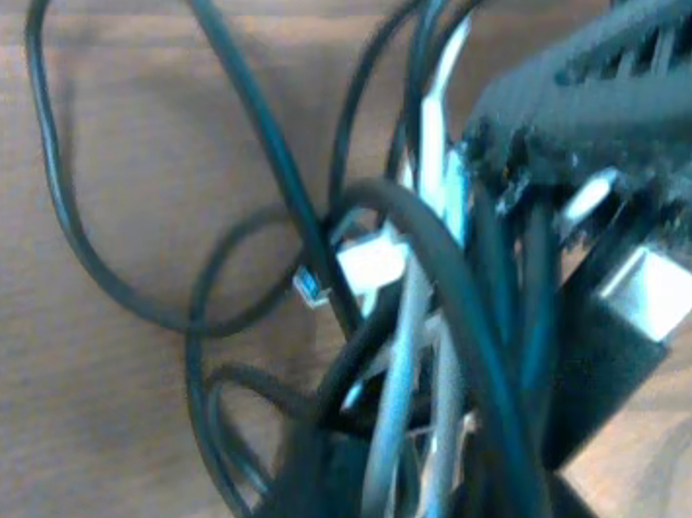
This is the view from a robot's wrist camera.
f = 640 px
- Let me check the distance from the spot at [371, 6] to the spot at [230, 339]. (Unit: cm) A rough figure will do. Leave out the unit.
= 16
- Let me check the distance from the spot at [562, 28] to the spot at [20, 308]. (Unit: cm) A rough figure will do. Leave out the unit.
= 25
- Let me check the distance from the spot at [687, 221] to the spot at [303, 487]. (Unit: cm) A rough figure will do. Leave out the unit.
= 6
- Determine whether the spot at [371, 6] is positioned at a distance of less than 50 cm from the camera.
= yes
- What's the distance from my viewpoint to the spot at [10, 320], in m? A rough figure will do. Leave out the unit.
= 0.21
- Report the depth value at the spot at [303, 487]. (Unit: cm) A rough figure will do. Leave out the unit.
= 8
